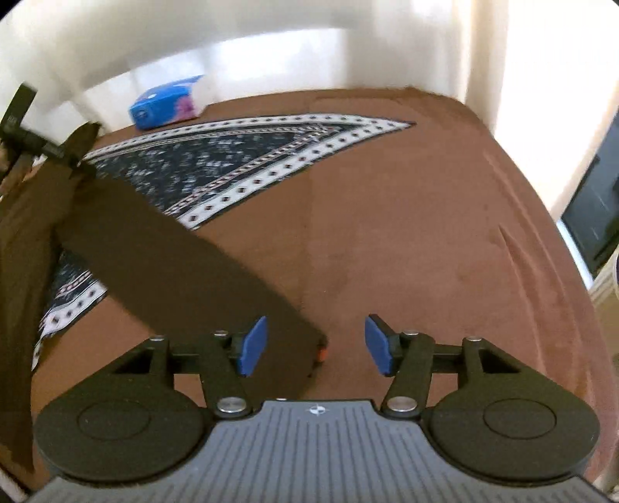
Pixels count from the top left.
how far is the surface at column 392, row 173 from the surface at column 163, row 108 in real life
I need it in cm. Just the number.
36.5
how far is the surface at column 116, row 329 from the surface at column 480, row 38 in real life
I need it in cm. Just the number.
62.0
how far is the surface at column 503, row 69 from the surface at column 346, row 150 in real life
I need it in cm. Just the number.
33.2
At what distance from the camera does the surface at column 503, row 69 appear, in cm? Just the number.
30.9
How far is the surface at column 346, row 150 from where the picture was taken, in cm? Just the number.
27.3
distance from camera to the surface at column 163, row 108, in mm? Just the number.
365
